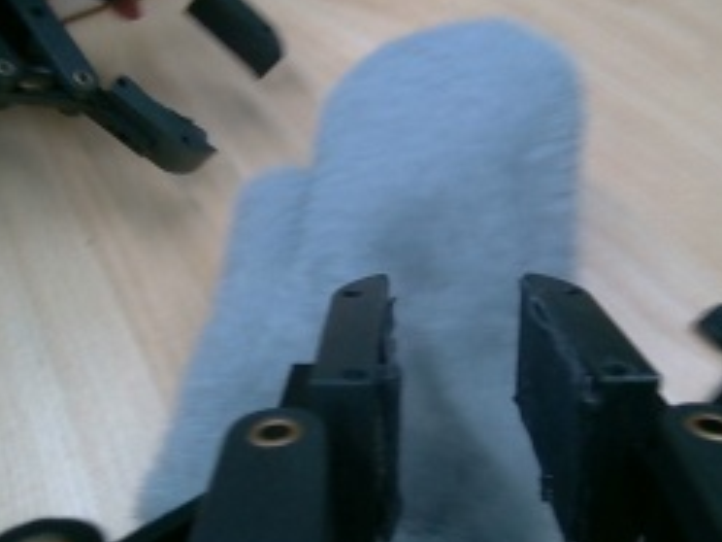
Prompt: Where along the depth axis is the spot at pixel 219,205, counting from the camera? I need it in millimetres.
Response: Somewhere near 249 millimetres.

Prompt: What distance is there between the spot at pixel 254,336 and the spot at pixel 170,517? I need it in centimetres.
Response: 13.2 centimetres or so.

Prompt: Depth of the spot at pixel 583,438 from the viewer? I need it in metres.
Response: Roughly 0.072 metres from the viewpoint.

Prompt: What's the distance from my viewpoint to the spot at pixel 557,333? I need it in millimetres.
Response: The spot at pixel 557,333 sits about 84 millimetres away.

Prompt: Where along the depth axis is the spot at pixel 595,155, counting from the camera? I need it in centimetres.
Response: It's about 24.6 centimetres away.

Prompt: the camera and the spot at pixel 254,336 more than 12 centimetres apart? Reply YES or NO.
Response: YES

